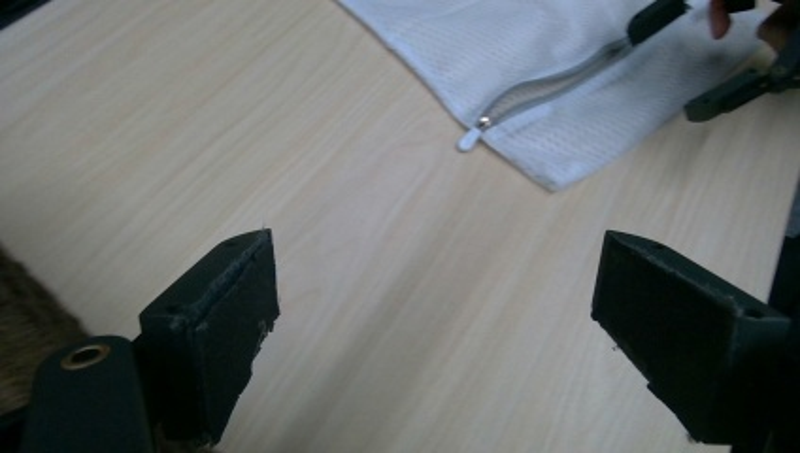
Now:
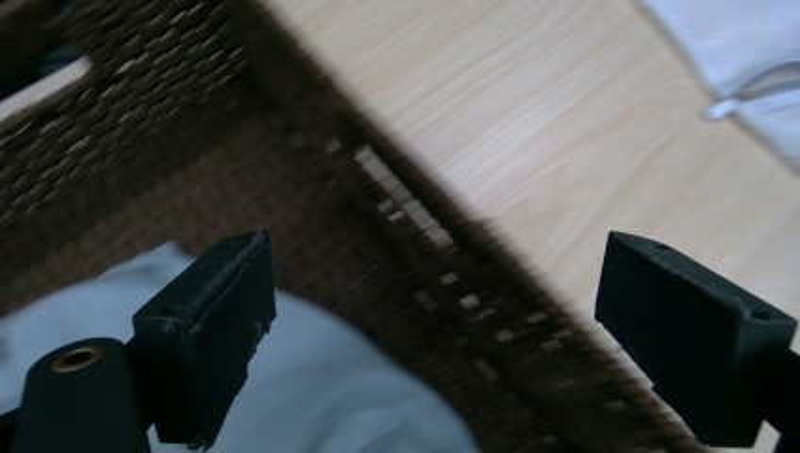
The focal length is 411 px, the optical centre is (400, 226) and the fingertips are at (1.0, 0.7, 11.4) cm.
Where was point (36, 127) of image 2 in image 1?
out of view
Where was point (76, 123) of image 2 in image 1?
out of view
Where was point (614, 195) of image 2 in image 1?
[374, 254]
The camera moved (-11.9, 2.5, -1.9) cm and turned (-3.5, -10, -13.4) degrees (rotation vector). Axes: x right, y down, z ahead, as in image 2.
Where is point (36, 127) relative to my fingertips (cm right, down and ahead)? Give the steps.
In image 1: out of view, so can't triangulate
Depth by eye: about 24.1 cm
Right of the camera: about -21.6 cm
Down from the camera: about -5.9 cm
Offset = (right, down, depth) - fingertips = (-21.6, -5.9, 24.1) - (1.0, 0.7, 11.4) = (-22.6, -6.6, 12.7) cm
Between the fingers? no
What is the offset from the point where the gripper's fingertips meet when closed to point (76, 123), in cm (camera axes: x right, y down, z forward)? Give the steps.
In image 1: out of view, so can't triangulate
Depth by eye: about 25.6 cm
Right of the camera: about -20.4 cm
Down from the camera: about -6.5 cm
Offset = (right, down, depth) - fingertips = (-20.4, -6.5, 25.6) - (1.0, 0.7, 11.4) = (-21.4, -7.2, 14.2) cm
Between the fingers? no
